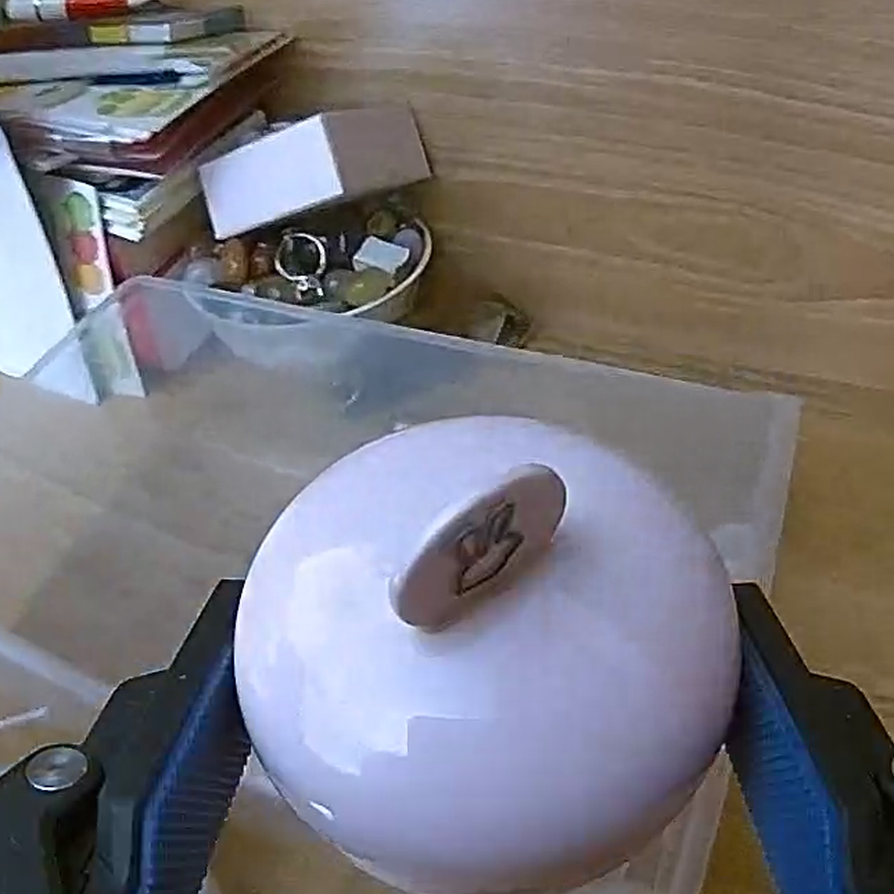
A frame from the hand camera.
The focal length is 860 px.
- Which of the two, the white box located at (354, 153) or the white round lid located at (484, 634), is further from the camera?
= white box
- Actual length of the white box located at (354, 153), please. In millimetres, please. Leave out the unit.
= 97
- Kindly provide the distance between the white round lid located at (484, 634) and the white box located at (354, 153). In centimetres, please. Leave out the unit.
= 27.9
